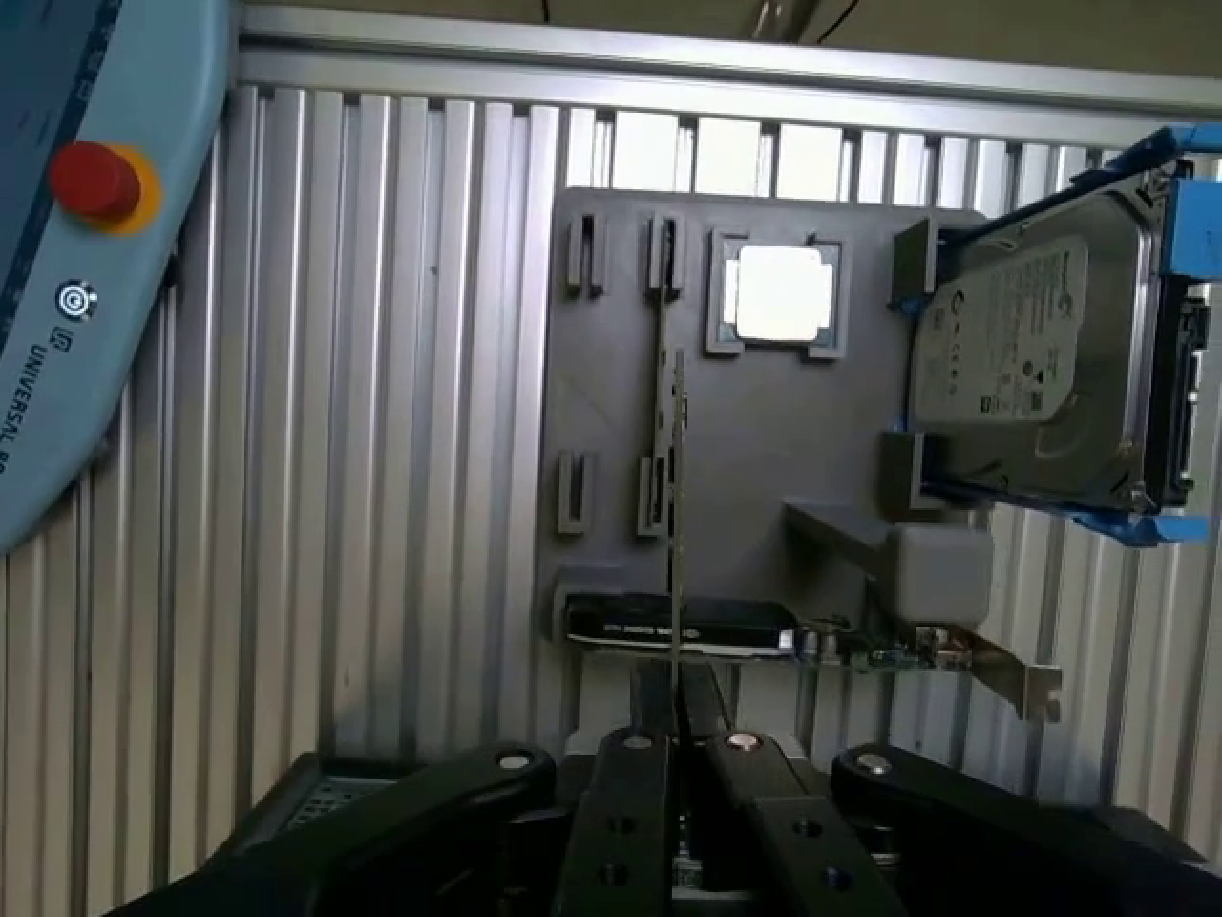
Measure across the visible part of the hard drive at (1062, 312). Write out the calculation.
Real size ≈ 10.2 cm
Edges: (1046, 502), (1072, 196)
Size in pixels = √((1072 - 1046)² + (502 - 196)²) = 307 px
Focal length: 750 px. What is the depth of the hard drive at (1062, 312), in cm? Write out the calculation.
Depth = focal length × real size / size in pixels = 750 × 10.2 / 307 = 24.9 cm
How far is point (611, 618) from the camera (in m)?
0.29
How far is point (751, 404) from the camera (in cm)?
35.7
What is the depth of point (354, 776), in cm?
36.1
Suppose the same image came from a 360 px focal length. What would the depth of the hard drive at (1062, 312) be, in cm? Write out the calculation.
Depth = focal length × real size / size in pixels = 360 × 10.2 / 307 = 12.0 cm
